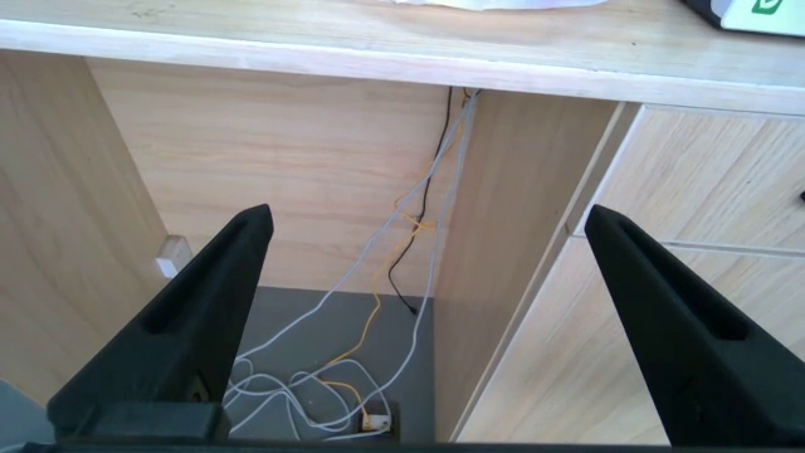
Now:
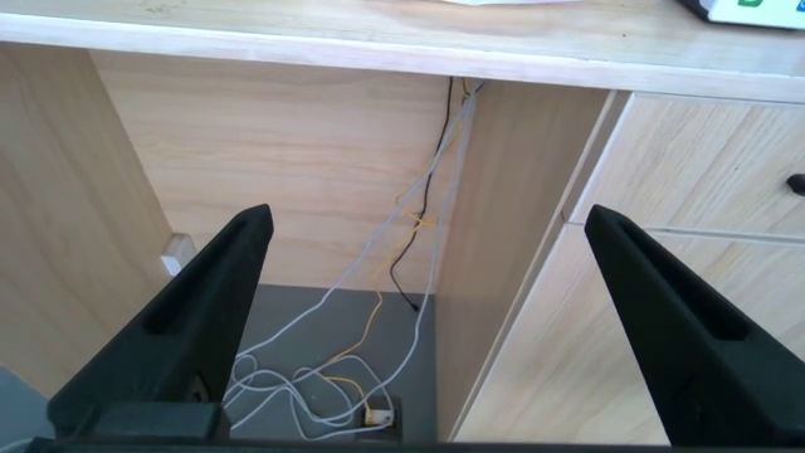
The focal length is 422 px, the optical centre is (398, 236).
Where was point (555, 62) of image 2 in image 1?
[562, 72]
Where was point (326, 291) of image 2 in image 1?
[324, 293]
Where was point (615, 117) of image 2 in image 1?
[624, 129]
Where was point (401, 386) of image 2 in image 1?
[399, 391]
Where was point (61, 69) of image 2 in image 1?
[52, 70]
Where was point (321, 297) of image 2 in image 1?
[319, 300]
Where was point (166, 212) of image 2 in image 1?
[162, 213]
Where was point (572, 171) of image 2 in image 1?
[578, 183]
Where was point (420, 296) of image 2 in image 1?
[419, 299]
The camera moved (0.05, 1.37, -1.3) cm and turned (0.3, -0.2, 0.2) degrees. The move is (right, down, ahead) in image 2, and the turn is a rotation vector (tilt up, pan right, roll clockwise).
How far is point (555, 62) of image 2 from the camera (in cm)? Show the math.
Same point in image 1: (562, 72)
Lens distortion: small
Without the rotation = (562, 72) rotated by (-0.3, 0.2, -0.2) degrees = (563, 74)
Shift in y = 74 - 62 = 12 px
Pixels from centre = 74 - 236 = -162 px
Depth = (focal length * move down - pixels from centre * move ahead) / shift = (422 * 1.37 - (-162) * (-1.3)) / 12 = (578.14 - 210.6) / 12 = 367.54 / 12 = 30.6 cm
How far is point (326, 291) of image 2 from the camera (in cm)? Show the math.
Same point in image 1: (324, 293)
Lens distortion: small
Without the rotation = (324, 293) rotated by (-0.3, 0.2, -0.2) degrees = (326, 295)
Shift in y = 295 - 291 = 4 px, too small to triangulate
Estimated depth ~ 121.8 cm
